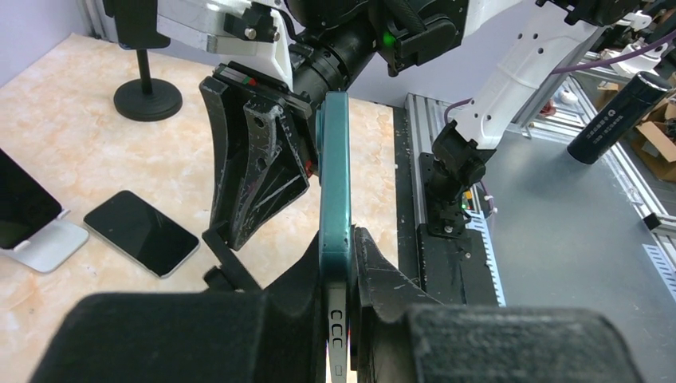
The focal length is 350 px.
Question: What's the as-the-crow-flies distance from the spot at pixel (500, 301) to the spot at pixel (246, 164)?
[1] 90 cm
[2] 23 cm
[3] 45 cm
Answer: [3] 45 cm

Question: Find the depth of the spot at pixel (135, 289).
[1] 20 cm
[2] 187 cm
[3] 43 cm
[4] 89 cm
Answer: [3] 43 cm

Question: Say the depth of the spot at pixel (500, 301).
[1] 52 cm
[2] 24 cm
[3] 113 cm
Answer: [1] 52 cm

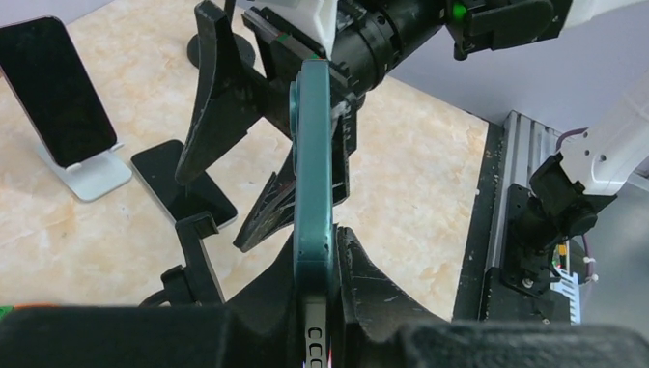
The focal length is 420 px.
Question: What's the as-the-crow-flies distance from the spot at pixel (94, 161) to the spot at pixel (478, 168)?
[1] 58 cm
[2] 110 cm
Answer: [1] 58 cm

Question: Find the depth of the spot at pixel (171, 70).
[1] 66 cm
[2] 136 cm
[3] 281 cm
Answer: [1] 66 cm

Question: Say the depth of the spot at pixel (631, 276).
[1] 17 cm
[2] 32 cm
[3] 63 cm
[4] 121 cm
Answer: [3] 63 cm

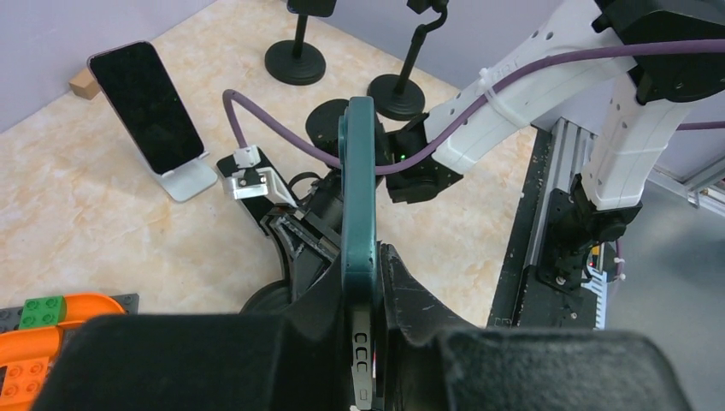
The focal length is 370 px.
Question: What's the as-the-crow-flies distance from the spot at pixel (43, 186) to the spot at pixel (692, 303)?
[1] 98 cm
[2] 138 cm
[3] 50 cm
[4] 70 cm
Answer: [1] 98 cm

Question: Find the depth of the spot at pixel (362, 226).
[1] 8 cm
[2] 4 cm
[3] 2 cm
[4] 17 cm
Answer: [1] 8 cm

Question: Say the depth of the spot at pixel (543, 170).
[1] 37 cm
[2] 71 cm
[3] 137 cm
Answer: [2] 71 cm

